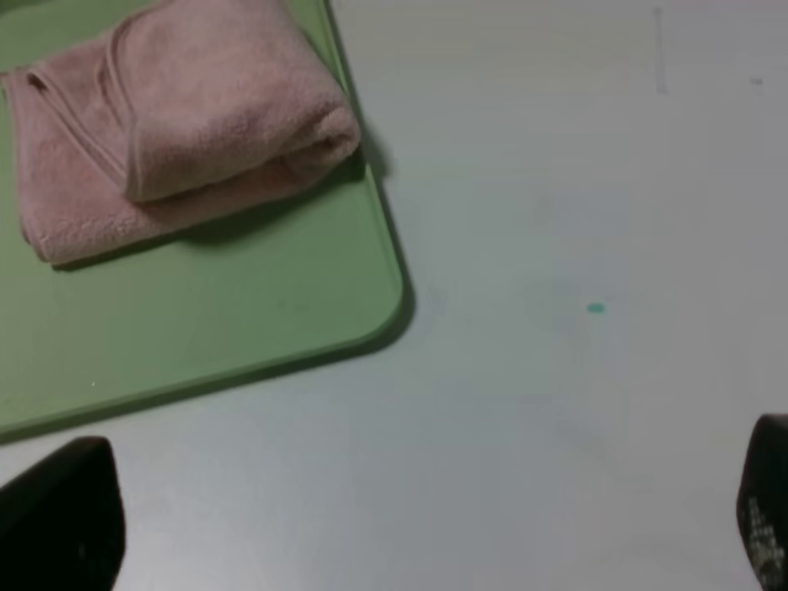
1. need to line the fingers up with the towel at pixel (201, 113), which way, left or right?
Left
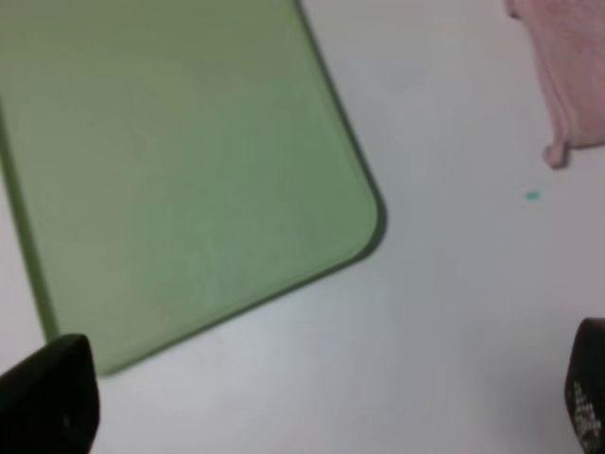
2. need to line the fingers up with the towel at pixel (565, 28), which way, left or right?
Right
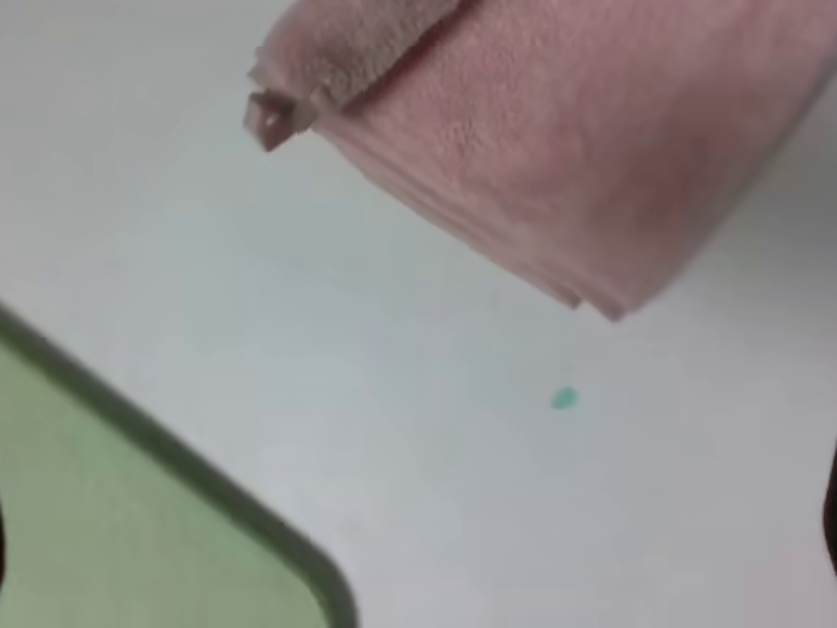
3. need to line the fingers up with the towel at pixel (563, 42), which way, left or right?
Right
